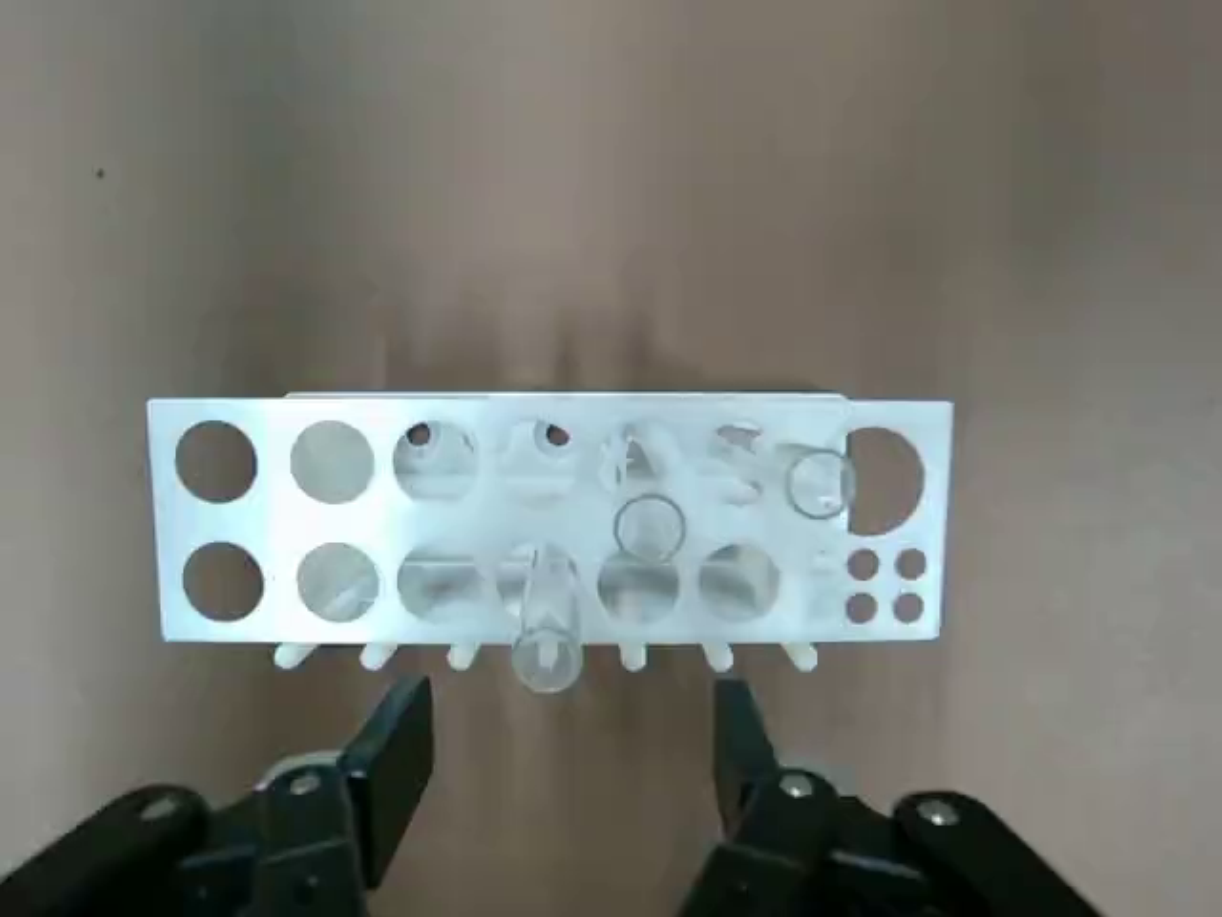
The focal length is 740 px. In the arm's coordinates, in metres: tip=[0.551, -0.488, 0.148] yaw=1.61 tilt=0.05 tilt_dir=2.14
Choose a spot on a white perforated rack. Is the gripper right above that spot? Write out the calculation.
White perforated rack: pixel (461, 520)
Spot straight below the gripper: (576, 685)
Offset right in the image: about -0.033 m
Offset up in the image: about 0.031 m
Image right, in the arm's axes = (cos(yaw), sin(yaw)) = (cos(1.61), sin(1.61)) = (-0.039, 0.999)
Image up, in the arm's axes = (-sin(yaw), cos(yaw)) = (-0.999, -0.039)
Move = offset right * image right + offset up * image up = -0.033 * (-0.039, 0.999) + 0.031 * (-0.999, -0.039) = (-0.030, -0.034) m
Goal = tip + move = (0.551, -0.488) + (-0.030, -0.034) = (0.521, -0.522) m
Length of the move = sqrt((-0.030)^2 + (-0.034)^2) = 0.045 m
Lined up (within 0.02 m)? 0.045 >= 0.02, so no
